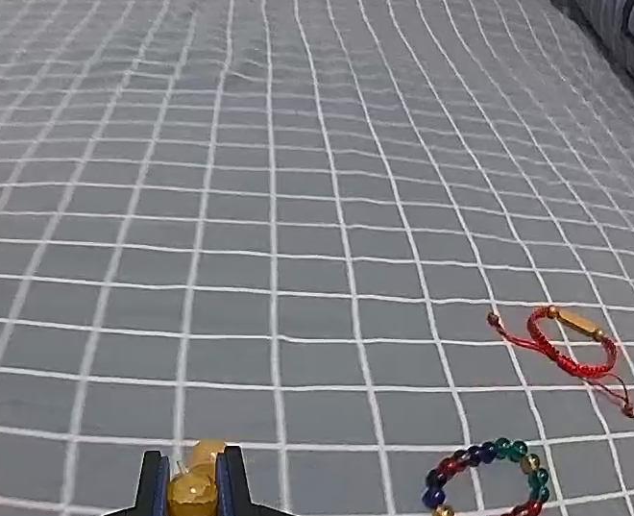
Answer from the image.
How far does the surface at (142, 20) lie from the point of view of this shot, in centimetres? 73.1 cm
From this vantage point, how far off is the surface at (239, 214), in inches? 16.6 in
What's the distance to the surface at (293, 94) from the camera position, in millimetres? 604 mm
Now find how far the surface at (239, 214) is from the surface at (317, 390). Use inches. 6.4 in
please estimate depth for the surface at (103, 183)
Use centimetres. 42.7 cm
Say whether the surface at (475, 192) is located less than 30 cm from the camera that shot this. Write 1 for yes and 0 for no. 0
